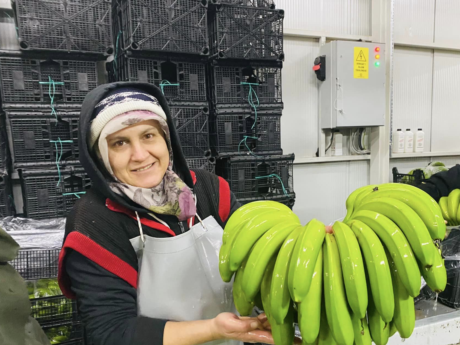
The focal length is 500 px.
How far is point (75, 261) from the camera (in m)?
1.106
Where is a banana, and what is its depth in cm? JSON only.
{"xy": [335, 295], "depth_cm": 82.0}
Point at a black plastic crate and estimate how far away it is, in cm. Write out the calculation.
Location: (45, 82)
Opposite edges: (1, 82), (99, 80)
Apparent span = √((99 - 1)² + (82 - 80)²) = 98 px
Real span ≈ 43.5 cm
Distance from the camera = focal length · real span / apparent span = 500 · 43.5 / 98 = 221.9 cm
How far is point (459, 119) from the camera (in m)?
4.198
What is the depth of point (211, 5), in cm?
247.5
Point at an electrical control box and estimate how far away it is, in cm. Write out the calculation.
Location: (352, 85)
Opposite edges: (351, 126), (353, 42)
Apparent span = √((353 - 351)² + (126 - 42)²) = 84 px
Real span ≈ 57.1 cm
Distance from the camera = focal length · real span / apparent span = 500 · 57.1 / 84 = 339.9 cm
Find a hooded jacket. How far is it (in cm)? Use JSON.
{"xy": [112, 248], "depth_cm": 112.5}
